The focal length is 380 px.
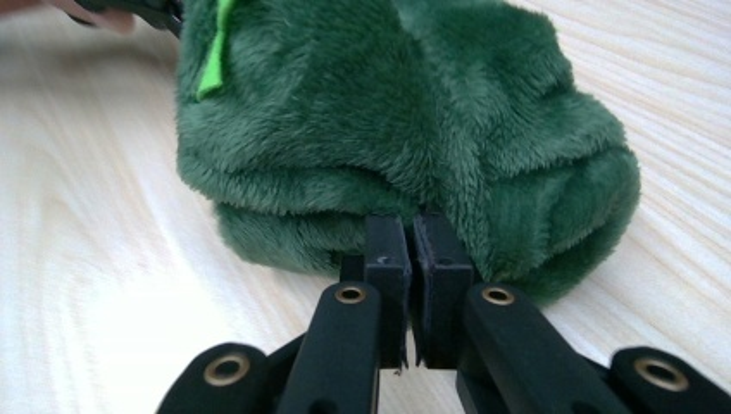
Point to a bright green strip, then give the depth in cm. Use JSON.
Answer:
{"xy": [211, 59], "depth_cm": 10.9}

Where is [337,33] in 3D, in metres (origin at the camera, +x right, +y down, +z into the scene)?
(-0.008, -0.048, 0.104)

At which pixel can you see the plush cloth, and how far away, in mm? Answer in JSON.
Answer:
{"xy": [388, 121], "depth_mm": 109}

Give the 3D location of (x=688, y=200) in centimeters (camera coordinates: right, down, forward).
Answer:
(12.9, -0.2, 14.8)

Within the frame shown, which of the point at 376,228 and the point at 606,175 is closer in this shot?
the point at 376,228

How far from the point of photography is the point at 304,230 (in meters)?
0.100

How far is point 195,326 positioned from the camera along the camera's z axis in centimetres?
13.5

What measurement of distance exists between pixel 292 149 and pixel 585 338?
0.113 metres

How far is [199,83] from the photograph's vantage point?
0.367 feet

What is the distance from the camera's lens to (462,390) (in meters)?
0.072

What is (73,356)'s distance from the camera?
132 millimetres

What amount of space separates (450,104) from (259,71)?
0.183 ft

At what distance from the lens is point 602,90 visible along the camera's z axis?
0.185 metres

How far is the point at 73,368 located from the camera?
12.9cm

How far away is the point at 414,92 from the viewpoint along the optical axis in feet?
0.359

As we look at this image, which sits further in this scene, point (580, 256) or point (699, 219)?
point (699, 219)

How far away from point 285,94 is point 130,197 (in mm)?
110

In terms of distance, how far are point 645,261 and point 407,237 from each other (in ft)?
0.333
